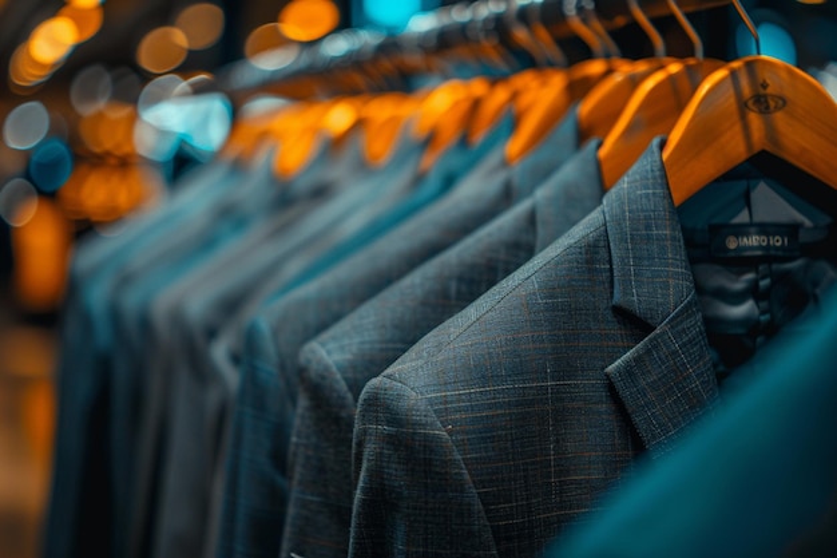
Which is further off, the clothing label tag at pixel (754, 241) or the spot at pixel (534, 24)?
(1) the clothing label tag at pixel (754, 241)
(2) the spot at pixel (534, 24)
Answer: 2
What's the front-to-back distance from the spot at pixel (740, 466) to the spot at pixel (308, 309), relative to the camera?
(1) 46.7 cm
(2) 30.2 cm
(3) 19.5 cm
Answer: 1
How far does the camera sit from the jacket lapel at pixel (659, 304)?
(1) 496.1 cm
(2) 231.5 cm
(3) 108.0 cm
Answer: 3
How far are the jacket lapel at pixel (659, 304) and the clothing label tag at pixel (754, 241) from each other?
(1) 15.2 cm
(2) 27.4 cm
(3) 49.4 cm
Answer: 1
How far away from the viewer does the spot at pixel (772, 412) sit?
(1) 47.1 cm
(2) 16.1 cm
(3) 80.7 cm
(4) 27.5 cm
Answer: 3
